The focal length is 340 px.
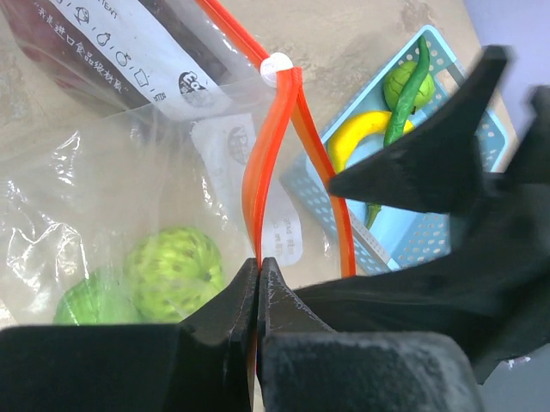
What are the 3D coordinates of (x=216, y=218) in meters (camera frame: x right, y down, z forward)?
(-0.060, 0.009, 0.318)

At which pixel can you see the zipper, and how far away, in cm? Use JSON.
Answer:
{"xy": [251, 184], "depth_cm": 14.2}

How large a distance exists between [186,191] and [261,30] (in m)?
0.245

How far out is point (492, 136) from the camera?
1.564 ft

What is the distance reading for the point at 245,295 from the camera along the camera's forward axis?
0.317 feet

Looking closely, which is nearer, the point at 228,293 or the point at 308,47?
the point at 228,293

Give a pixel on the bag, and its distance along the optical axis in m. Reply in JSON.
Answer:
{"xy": [104, 172], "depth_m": 0.318}

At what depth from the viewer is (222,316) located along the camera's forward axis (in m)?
0.082

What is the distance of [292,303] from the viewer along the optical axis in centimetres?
9.1

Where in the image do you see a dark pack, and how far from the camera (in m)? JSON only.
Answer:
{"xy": [51, 44], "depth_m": 0.231}

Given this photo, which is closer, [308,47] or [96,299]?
[96,299]

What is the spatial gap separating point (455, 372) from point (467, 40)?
2.413 feet

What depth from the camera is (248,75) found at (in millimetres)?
185

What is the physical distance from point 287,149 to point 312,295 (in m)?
0.281

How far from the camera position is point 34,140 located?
0.995ft

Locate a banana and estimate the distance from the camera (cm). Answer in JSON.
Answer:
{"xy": [349, 134], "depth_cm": 41.7}

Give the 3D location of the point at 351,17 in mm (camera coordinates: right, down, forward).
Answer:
(106, -282, 488)

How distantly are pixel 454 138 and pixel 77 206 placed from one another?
315 millimetres

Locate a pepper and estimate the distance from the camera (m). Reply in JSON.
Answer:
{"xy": [408, 95], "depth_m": 0.419}

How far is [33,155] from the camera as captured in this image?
0.302m

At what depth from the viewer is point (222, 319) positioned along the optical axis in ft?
0.259

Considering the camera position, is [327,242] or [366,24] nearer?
[327,242]
